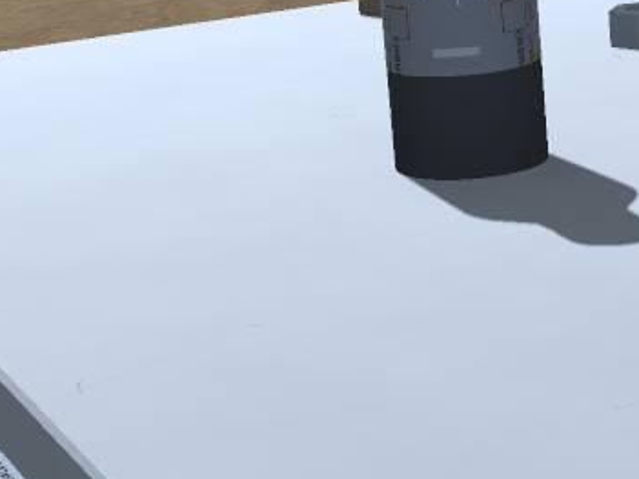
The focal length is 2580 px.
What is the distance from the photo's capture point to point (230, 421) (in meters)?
0.71

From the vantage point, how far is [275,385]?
2.441 ft

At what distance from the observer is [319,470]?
0.67m

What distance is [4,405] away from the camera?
78.2 cm

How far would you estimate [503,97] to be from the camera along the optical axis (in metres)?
0.97

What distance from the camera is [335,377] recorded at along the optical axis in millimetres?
745

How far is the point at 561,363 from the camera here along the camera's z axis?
738mm
